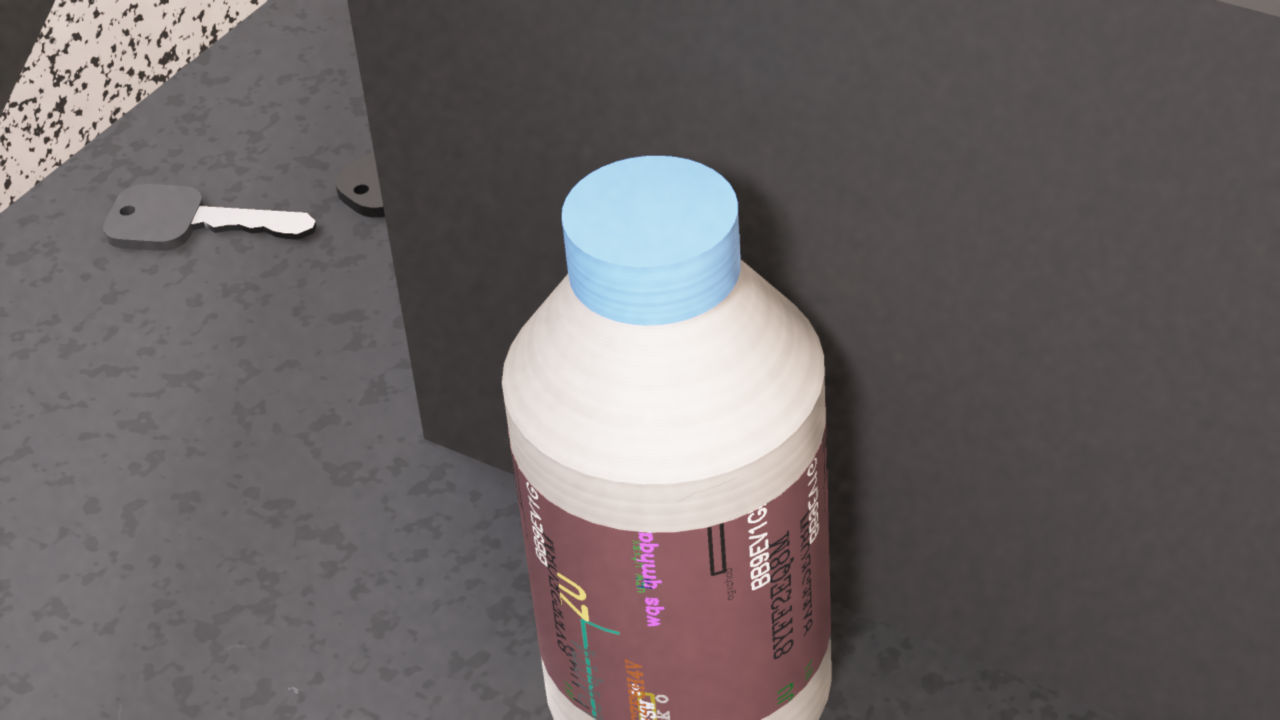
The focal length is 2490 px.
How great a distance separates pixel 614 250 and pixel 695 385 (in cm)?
2.8

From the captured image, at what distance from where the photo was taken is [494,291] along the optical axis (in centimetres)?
51.3

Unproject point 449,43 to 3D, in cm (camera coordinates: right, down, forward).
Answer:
(-3.6, -6.0, 47.2)

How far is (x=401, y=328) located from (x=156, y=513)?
7.6 cm

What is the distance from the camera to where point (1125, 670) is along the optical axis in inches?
18.86

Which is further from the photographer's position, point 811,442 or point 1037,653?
point 1037,653

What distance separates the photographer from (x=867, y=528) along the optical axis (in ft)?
1.623

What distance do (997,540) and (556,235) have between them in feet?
0.342

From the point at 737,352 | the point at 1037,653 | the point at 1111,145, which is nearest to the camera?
the point at 1111,145

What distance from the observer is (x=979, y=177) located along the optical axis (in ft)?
1.380

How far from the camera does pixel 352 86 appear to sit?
2.173 feet

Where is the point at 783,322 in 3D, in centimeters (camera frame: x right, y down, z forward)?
(2.5, -0.7, 44.0)

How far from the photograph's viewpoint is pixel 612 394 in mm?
426

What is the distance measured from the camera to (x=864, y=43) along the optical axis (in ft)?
1.364

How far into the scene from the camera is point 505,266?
1.659 ft

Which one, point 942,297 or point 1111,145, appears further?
point 942,297

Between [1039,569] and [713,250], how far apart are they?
0.343 feet
